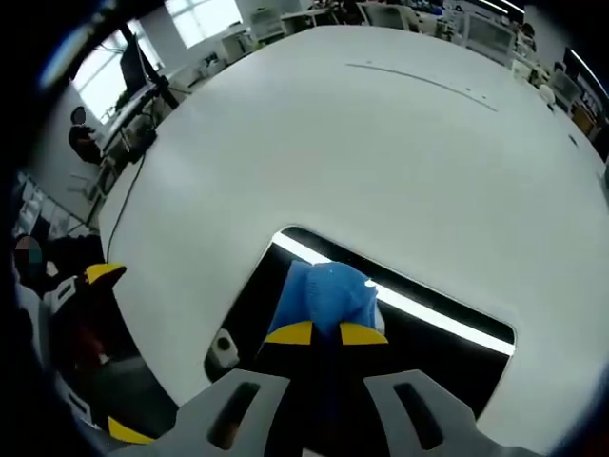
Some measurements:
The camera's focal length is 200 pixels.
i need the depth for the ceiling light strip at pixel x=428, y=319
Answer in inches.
4.6 inches.
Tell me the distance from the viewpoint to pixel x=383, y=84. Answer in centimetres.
24.4 centimetres.
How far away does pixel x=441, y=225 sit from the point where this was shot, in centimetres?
14.6 centimetres.
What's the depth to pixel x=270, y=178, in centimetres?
19.6 centimetres.
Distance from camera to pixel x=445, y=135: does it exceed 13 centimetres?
Yep.
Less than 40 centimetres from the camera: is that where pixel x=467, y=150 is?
Yep.
